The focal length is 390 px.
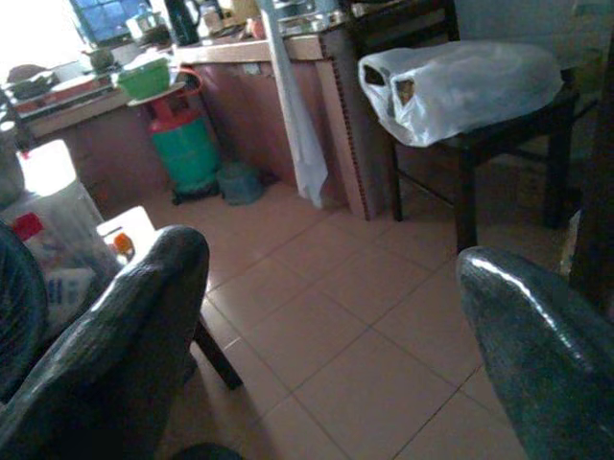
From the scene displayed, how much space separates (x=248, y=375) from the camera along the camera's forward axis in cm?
103.2

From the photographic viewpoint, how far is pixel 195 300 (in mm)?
93

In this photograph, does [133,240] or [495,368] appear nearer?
[495,368]

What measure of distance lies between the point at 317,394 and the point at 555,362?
37.37 inches

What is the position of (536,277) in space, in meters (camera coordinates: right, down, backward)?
(0.044, 0.010, -0.075)

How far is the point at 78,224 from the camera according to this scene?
67.6 centimetres

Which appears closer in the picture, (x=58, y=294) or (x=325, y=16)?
(x=58, y=294)

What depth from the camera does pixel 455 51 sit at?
38.60 inches

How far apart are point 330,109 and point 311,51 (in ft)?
0.634

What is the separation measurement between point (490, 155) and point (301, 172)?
2.360 feet

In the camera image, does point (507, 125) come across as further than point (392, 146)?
No

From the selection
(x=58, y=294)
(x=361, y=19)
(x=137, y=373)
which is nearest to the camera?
(x=137, y=373)

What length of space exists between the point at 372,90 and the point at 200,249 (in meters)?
1.044

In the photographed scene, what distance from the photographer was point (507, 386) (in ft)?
0.260

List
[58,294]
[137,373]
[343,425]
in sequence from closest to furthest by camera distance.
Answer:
1. [137,373]
2. [58,294]
3. [343,425]

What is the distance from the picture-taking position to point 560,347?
2.51 inches

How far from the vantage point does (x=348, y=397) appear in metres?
0.910

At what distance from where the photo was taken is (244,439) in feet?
2.928

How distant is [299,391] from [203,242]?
0.941 m

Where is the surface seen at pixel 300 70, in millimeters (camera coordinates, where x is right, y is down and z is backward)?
(-33, -524, -1300)

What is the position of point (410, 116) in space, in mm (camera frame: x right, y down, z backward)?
(240, -269, -943)

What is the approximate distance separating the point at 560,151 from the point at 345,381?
2.752 feet

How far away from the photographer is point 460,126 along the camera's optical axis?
920 mm
